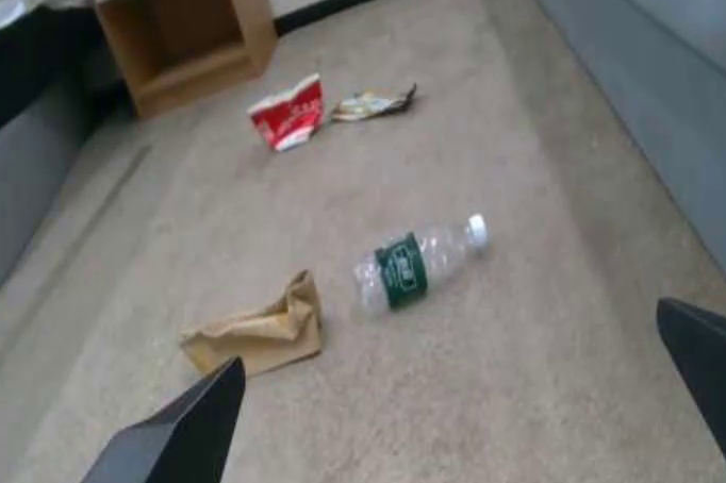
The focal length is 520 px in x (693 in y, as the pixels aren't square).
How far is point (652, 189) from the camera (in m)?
0.672
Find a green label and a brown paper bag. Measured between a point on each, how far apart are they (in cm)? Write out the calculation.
Green label: pixel (403, 275), depth ≈ 63.5 cm
Brown paper bag: pixel (273, 336), depth ≈ 63.2 cm
Offset across the image ≈ 16.8 cm
Depth offset = 63.5 − 63.2 = 0.3 cm
Straight-line distance = √(offset across the image² + depth offset²) = √(16.8² + 0.3²) = 16.8 cm
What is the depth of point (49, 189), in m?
1.279
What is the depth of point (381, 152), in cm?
96.5
